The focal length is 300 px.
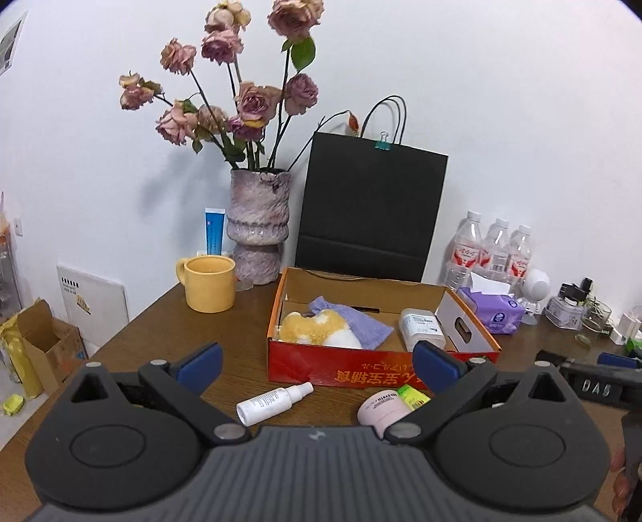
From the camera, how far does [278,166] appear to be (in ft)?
2.138

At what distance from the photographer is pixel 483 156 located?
0.575 meters

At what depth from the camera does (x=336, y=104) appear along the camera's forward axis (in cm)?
58.5

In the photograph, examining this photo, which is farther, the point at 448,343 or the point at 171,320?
the point at 448,343

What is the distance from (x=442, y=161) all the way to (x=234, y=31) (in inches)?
17.19

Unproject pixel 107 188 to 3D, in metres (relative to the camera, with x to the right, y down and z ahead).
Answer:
(-0.652, -0.252, 0.733)

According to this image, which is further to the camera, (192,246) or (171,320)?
(192,246)

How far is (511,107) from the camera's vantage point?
1.691ft

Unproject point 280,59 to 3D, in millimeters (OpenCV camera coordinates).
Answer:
(-87, -482, 558)

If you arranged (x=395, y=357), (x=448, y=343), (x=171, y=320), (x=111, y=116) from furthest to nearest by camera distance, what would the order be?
(x=111, y=116), (x=448, y=343), (x=171, y=320), (x=395, y=357)

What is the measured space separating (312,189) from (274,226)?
11.0cm

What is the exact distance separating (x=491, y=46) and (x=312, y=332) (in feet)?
2.435

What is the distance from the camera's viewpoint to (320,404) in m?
0.350

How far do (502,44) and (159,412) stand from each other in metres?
0.846

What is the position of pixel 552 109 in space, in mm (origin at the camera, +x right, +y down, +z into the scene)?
(579, -400, 489)

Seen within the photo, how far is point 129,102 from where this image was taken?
405 millimetres

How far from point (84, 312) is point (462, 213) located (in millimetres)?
1336

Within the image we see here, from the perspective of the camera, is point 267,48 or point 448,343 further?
point 267,48

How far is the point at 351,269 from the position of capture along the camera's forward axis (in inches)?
23.06

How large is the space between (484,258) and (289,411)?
1.775 feet

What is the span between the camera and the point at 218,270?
1.841 feet

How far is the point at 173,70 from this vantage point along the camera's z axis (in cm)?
40.7

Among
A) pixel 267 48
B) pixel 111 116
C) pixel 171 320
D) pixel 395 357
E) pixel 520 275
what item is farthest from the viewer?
pixel 111 116
